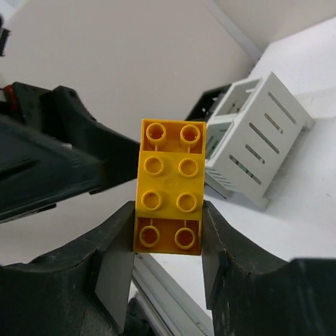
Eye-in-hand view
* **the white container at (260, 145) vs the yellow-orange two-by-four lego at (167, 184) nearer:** the yellow-orange two-by-four lego
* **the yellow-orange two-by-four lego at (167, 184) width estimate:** 3.1 cm
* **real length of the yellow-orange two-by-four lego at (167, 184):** 6.1 cm
